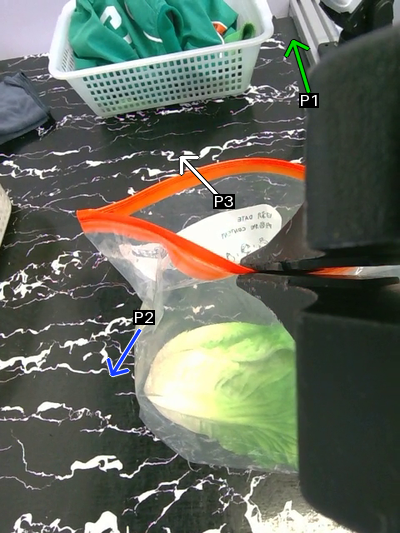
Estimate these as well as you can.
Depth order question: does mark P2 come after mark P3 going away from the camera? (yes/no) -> No
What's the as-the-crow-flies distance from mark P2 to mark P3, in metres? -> 0.336
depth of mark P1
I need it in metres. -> 0.654
